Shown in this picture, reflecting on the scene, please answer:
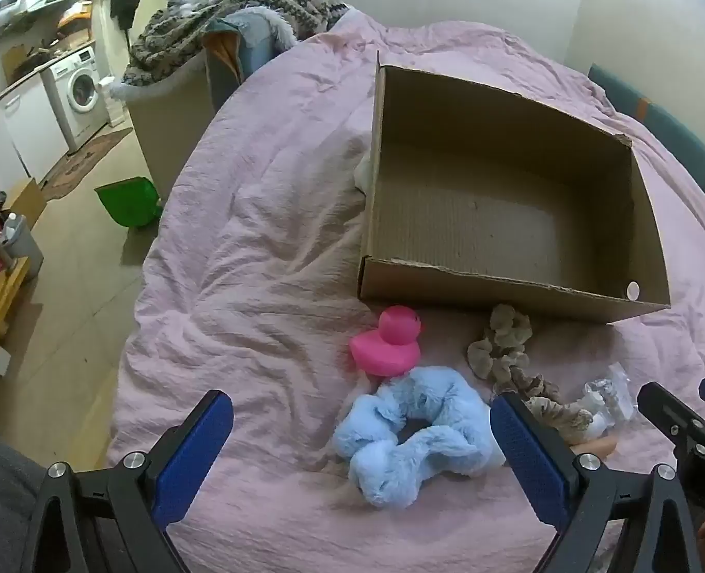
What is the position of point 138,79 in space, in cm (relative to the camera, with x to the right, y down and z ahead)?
(-54.4, -52.9, 53.9)

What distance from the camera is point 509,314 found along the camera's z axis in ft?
0.732

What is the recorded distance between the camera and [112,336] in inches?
30.00

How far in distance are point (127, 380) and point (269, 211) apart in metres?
0.215

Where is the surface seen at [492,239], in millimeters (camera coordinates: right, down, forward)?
(135, -47, 285)

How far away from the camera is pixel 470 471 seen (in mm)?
149

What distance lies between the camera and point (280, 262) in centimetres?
29.1

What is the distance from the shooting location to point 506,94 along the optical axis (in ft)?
0.722

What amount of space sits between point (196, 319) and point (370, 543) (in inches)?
8.52

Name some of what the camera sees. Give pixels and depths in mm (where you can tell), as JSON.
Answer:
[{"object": "beige scrunchie", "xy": [502, 344], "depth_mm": 218}, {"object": "green bin", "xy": [127, 203], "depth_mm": 872}, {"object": "pink rubber duck", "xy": [389, 344], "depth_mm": 201}, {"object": "fluffy blue scrunchie", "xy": [411, 435]}, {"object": "washing machine", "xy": [79, 88]}, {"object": "empty cardboard box", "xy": [495, 280], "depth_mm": 174}]

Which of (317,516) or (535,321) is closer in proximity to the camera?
(317,516)

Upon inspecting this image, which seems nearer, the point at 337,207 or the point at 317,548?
the point at 317,548

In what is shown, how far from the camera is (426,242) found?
0.282m

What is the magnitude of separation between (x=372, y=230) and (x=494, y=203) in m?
0.190

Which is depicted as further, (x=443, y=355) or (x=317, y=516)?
(x=443, y=355)

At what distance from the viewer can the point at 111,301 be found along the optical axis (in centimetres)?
82.9

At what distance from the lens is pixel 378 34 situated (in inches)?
41.95

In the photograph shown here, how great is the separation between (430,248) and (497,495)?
0.691ft
